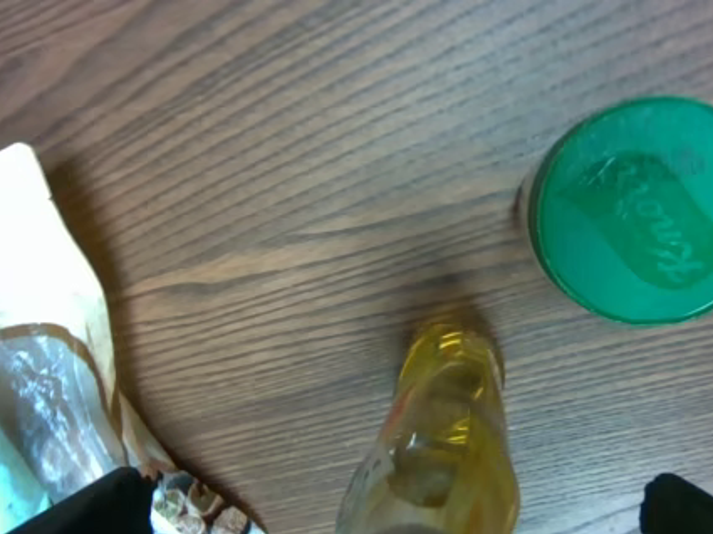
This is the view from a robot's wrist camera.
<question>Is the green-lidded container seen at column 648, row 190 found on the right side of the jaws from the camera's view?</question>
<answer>yes</answer>
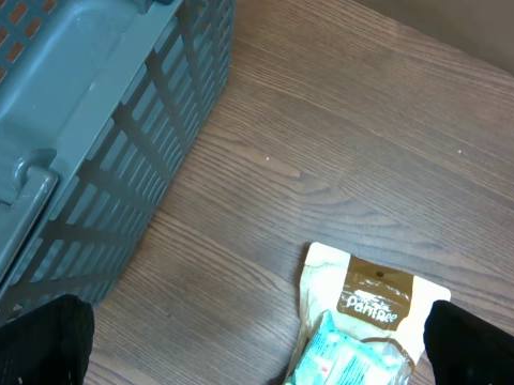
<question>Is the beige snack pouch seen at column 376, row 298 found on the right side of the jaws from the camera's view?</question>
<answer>yes</answer>
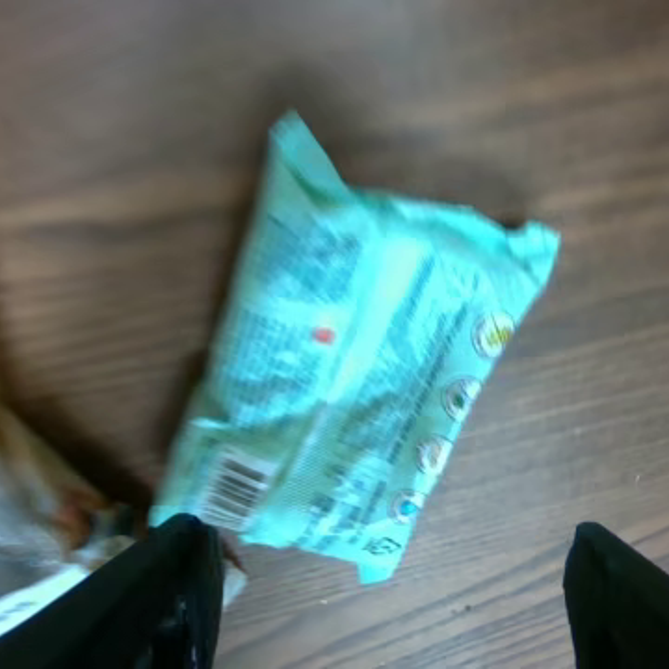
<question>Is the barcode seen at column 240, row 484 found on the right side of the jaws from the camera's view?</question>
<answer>no</answer>
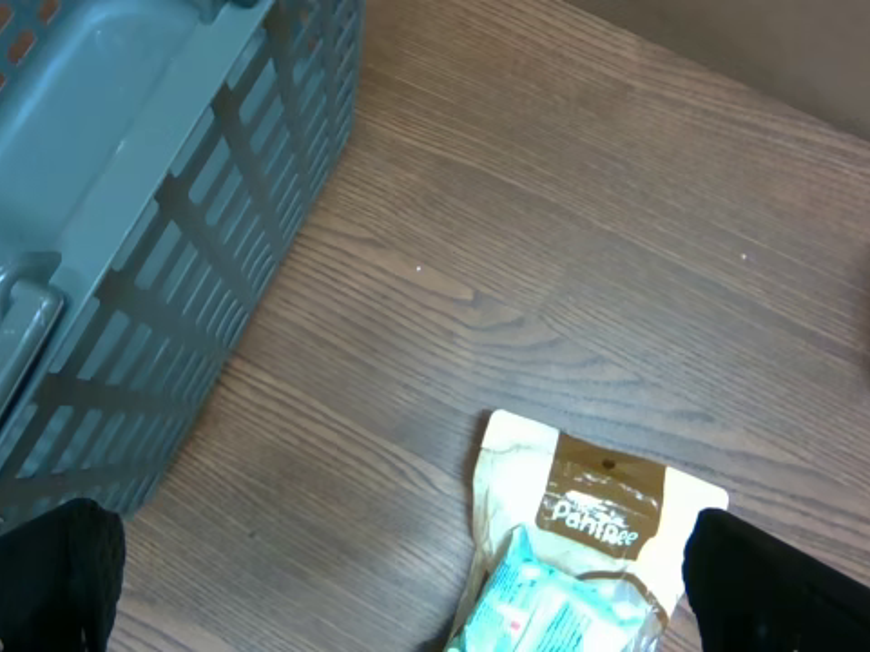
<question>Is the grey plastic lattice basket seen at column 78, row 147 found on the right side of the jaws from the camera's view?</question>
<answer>no</answer>
